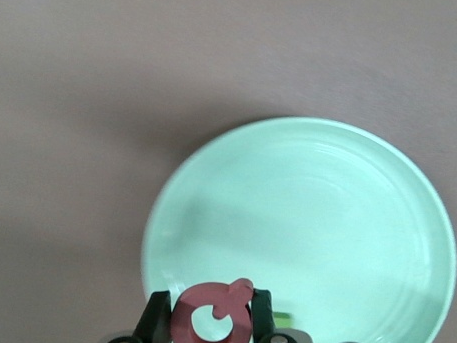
[request] I'm about to grab the green plate at (309, 208). How wide is it in millimeters? Leave out the unit.
[reply] 192
